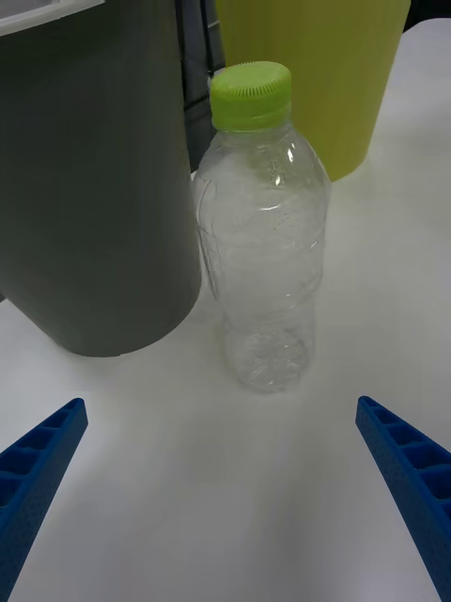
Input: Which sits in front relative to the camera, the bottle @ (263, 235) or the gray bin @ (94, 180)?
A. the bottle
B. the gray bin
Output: A
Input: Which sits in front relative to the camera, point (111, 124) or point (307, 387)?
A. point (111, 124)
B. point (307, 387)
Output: A
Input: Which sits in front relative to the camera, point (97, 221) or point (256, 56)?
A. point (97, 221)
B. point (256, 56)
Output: A
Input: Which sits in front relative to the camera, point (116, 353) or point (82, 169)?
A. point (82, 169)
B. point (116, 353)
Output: A
